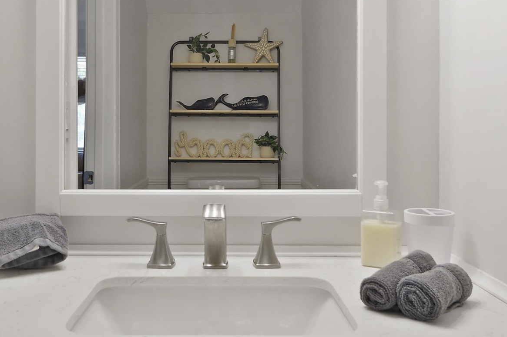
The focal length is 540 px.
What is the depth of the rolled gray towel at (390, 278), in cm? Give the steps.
Opposite edges: (364, 303), (434, 260)
Physical size ≈ 13.3 cm
Apparent size = √((434 − 364)² + (303 − 260)²) = 82 px
Distance = focal length × physical size / apparent size = 540 × 13.3 / 82 = 87.6 cm
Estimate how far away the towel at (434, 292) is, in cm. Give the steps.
Opposite edges: (398, 306), (470, 278)
Physical size ≈ 11.7 cm
Apparent size = √((470 − 398)² + (306 − 278)²) = 77 px
Distance = focal length × physical size / apparent size = 540 × 11.7 / 77 = 82.1 cm
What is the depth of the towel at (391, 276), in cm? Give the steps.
Opposite edges: (363, 303), (433, 260)
Physical size ≈ 13.3 cm
Apparent size = √((433 − 363)² + (303 − 260)²) = 82 px
Distance = focal length × physical size / apparent size = 540 × 13.3 / 82 = 87.6 cm
